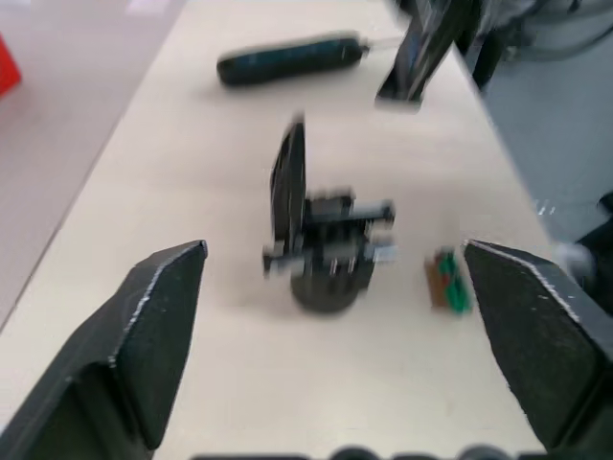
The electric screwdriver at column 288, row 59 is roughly 4 cm across.
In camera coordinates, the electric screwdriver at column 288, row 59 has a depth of 41 cm.
